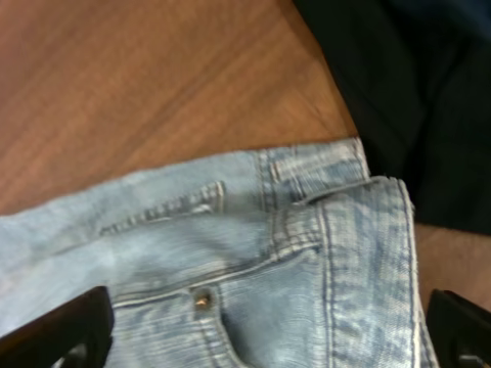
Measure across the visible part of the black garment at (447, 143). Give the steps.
Physical size ≈ 9.9 cm
Endpoints: (419, 221), (485, 42)
Size in pixels = √((485 - 419)² + (221 - 42)²) = 191 px
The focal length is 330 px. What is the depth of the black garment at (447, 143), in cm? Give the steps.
Distance = focal length · physical size / size in pixels = 330 · 9.9 / 191 = 17.1 cm
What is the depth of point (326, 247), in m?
0.141
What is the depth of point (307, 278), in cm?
14.4
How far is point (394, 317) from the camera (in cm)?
14.1
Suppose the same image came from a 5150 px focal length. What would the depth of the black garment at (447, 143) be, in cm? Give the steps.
Distance = focal length · physical size / size in pixels = 5150 · 9.9 / 191 = 266.9 cm
